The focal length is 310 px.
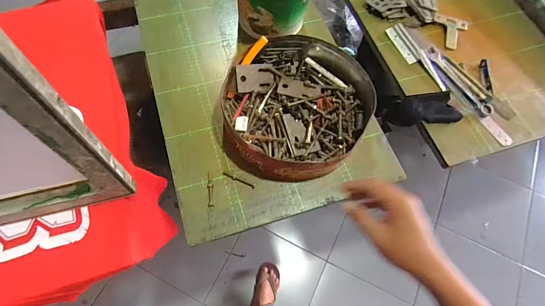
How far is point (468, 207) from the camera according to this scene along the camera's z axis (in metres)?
1.513

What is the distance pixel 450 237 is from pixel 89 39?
1.785 m

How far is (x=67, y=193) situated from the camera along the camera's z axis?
17.75 inches

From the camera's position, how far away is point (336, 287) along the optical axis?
1355 millimetres

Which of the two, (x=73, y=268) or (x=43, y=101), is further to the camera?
(x=73, y=268)

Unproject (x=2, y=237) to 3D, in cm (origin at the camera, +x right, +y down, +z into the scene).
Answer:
(-41.9, 13.1, 45.5)

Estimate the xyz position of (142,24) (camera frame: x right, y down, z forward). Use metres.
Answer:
(-0.275, -0.270, 0.640)

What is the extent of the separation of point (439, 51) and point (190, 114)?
54.7 cm

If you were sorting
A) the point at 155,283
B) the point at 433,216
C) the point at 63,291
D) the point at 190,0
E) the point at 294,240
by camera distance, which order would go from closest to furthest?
the point at 63,291 → the point at 190,0 → the point at 155,283 → the point at 294,240 → the point at 433,216

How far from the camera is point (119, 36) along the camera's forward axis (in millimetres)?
1331

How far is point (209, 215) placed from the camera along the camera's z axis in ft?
1.659

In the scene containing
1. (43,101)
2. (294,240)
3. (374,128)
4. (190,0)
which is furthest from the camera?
(294,240)

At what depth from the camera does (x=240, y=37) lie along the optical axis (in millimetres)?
674

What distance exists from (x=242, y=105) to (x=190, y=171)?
0.154 meters

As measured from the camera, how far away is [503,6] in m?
0.778

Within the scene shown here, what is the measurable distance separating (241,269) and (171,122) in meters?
0.925

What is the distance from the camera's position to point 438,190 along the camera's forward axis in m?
1.571

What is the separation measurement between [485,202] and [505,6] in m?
0.959

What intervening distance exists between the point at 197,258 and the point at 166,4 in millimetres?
1011

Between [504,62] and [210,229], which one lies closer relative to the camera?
[210,229]

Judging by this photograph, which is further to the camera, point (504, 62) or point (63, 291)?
point (504, 62)

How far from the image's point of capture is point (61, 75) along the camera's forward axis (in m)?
0.496

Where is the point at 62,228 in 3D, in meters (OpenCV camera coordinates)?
(-0.335, 0.120, 0.472)
